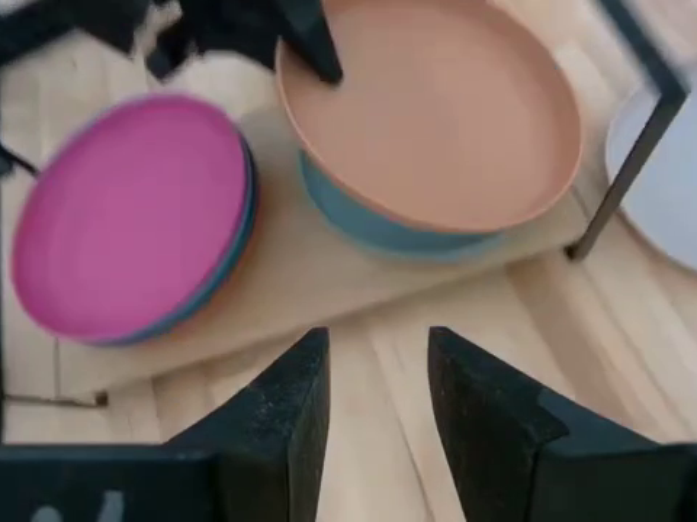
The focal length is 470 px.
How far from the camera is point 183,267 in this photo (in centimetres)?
32.2

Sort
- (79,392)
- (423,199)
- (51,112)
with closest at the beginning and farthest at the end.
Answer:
(423,199) < (79,392) < (51,112)

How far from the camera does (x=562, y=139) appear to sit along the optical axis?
30.0 cm

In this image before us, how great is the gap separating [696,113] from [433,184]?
237 millimetres

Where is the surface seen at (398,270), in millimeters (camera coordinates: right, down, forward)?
(34, 6, 324)

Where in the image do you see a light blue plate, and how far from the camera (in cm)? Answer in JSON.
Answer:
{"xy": [365, 225], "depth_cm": 31.3}

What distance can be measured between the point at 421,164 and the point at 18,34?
0.616 metres

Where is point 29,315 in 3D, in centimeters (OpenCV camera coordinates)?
(-21.7, 3.7, 31.5)

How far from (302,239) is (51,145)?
0.365 metres

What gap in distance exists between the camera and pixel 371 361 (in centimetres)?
35.0

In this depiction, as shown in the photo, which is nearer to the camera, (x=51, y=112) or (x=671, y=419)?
(x=671, y=419)

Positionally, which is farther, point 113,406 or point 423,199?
point 113,406

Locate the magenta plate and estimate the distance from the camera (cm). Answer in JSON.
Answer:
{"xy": [134, 218], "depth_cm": 36.3}

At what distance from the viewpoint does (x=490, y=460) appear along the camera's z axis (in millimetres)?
75

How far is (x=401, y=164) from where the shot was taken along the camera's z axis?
0.280m

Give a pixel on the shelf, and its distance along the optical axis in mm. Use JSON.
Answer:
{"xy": [312, 290], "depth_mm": 335}

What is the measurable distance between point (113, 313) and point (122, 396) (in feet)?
0.346

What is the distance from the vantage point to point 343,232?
13.27 inches

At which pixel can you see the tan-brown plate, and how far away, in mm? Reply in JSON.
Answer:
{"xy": [430, 118], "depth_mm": 302}

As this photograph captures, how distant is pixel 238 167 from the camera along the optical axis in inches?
13.00

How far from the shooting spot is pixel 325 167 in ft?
0.815
